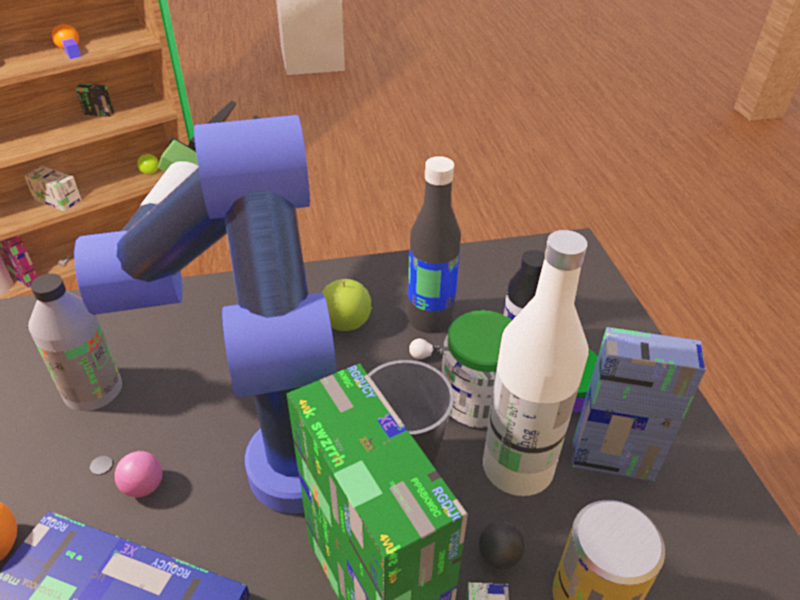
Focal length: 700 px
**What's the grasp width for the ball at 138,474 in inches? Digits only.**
1.7

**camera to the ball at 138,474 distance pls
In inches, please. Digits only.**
27.0

